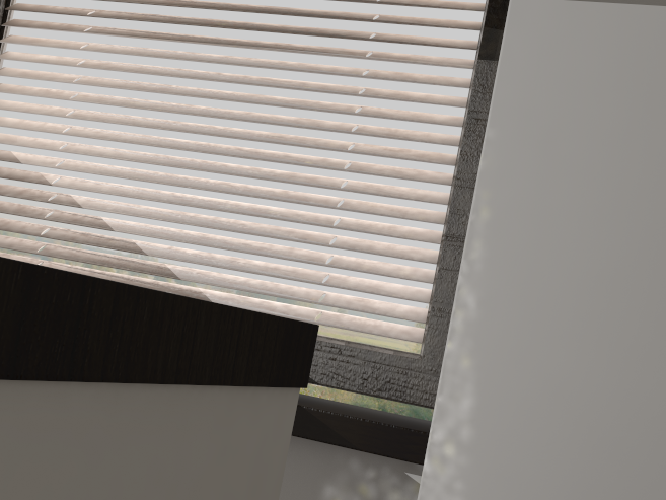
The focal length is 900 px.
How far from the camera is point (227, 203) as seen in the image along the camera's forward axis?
1734mm

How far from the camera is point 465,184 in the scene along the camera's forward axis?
153 cm

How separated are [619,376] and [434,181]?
562 millimetres

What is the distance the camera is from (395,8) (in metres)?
12.2

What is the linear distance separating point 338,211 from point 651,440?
1074 cm

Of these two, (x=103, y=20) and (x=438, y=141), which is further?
(x=103, y=20)

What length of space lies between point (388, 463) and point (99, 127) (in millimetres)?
9524

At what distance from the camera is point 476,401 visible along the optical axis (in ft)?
3.93

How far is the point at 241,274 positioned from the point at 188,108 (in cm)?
944

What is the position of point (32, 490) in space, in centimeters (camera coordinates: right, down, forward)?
(-15, 12, 44)

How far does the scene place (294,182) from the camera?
1673mm

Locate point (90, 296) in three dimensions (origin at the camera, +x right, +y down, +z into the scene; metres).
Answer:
(-0.12, 0.02, 0.46)

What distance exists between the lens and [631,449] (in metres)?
1.12

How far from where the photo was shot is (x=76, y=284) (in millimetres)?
447

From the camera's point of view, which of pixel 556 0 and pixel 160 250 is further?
pixel 160 250

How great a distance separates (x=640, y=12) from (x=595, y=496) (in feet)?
2.13

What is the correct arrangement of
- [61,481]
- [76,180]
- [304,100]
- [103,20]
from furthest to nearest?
[103,20]
[76,180]
[304,100]
[61,481]

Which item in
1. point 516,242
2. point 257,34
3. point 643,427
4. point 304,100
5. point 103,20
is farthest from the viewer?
point 257,34

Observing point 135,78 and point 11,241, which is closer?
point 11,241

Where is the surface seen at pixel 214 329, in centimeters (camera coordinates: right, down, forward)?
(-8, 5, 58)

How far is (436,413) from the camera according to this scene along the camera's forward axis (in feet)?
3.99

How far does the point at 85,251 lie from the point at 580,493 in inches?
44.0

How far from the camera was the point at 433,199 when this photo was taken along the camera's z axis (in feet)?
5.19
